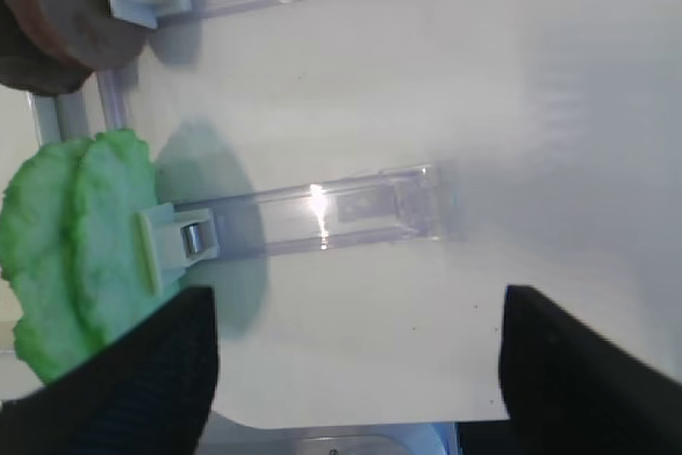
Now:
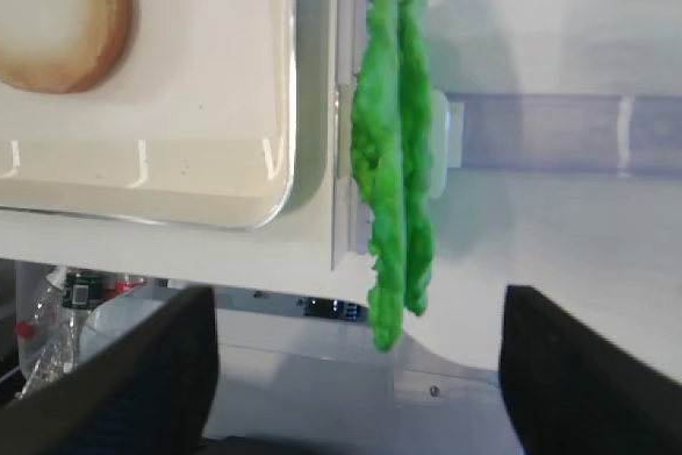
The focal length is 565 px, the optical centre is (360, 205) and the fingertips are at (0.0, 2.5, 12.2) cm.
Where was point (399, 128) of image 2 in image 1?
[54, 261]
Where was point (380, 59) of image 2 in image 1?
[10, 218]
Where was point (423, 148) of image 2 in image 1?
[80, 272]
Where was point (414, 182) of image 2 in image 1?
[78, 301]
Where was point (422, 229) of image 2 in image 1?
[99, 334]
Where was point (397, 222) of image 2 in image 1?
[39, 339]
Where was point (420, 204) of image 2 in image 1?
[88, 317]
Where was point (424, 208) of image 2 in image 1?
[96, 319]
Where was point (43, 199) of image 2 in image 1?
out of view
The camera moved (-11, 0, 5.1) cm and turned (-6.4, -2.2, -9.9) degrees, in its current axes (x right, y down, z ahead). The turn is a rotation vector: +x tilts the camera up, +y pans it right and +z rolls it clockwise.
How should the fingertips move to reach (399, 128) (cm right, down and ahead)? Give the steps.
In image 1: (54, 261)
Lens distortion: small
With the camera's turn undone = (54, 261) rotated by (6.4, 2.2, 9.9) degrees = (82, 147)
Disparity in x = 82 − 399 = -317 px
Pixels from centre = 82 − 360 = -278 px
Depth = (focal length × move right − pixels from centre × move ahead) ÷ disparity = (565 × (-11) − (-278) × 5.1) ÷ (-317) = (-6215 − (-1417.8)) ÷ (-317) = -4797.2 ÷ (-317) = 15.1 cm
Right of the camera = (x − centre x) × depth ÷ focal length = (399 − 360) × 15.1 ÷ 565 = 1.0 cm
Down from the camera = (y − centre y) × depth ÷ focal length = (128 − 205) × 15.1 ÷ 565 = -2.1 cm
Offset = (right, down, depth) − fingertips = (1.0, -2.1, 15.1) − (0.0, 2.5, 12.2) = (1.0, -4.6, 2.9) cm
Is that point where the fingertips would close? no
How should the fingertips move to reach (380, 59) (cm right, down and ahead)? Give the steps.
In image 1: (10, 218)
Lens distortion: small
With the camera's turn undone = (10, 218) rotated by (6.4, 2.2, 9.9) degrees = (44, 98)
Disparity in x = 44 − 380 = -336 px
Pixels from centre = 44 − 360 = -316 px
Depth = (focal length × move right − pixels from centre × move ahead) ÷ disparity = (565 × (-11) − (-316) × 5.1) ÷ (-336) = (-6215 − (-1611.6)) ÷ (-336) = -4603.4 ÷ (-336) = 13.7 cm
Right of the camera = (x − centre x) × depth ÷ focal length = (380 − 360) × 13.7 ÷ 565 = 0.5 cm
Down from the camera = (y − centre y) × depth ÷ focal length = (59 − 205) × 13.7 ÷ 565 = -3.5 cm
Offset = (right, down, depth) − fingertips = (0.5, -3.5, 13.7) − (0.0, 2.5, 12.2) = (0.5, -6.0, 1.5) cm
Is that point where the fingertips would close? no
